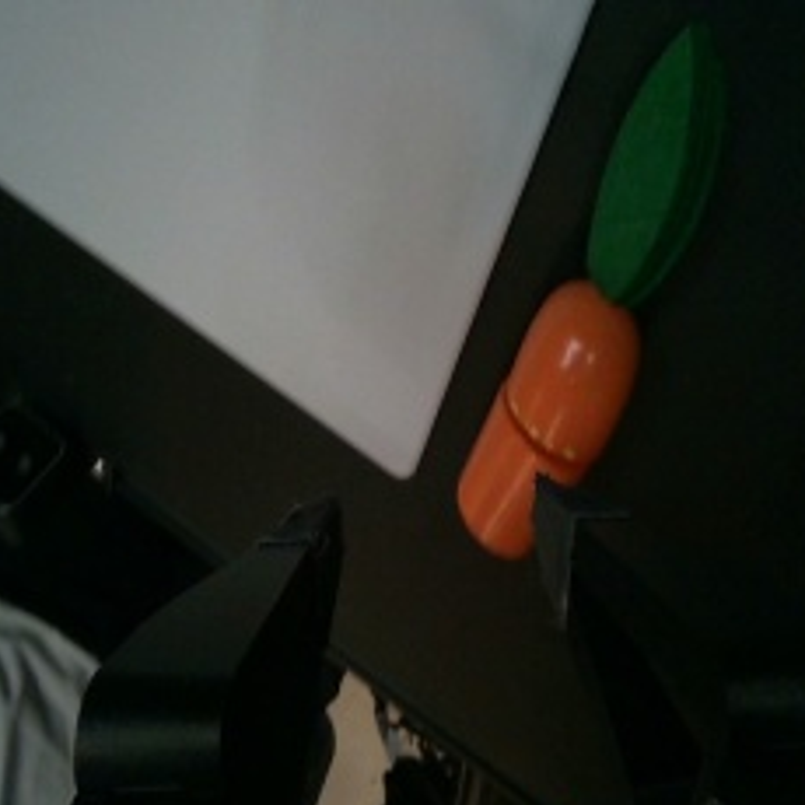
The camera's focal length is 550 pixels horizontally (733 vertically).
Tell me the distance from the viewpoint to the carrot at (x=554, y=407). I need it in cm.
16.8cm from the camera.

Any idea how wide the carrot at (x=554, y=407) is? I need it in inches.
About 1.3in, judging by the image.

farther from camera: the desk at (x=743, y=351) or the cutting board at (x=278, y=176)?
The cutting board.

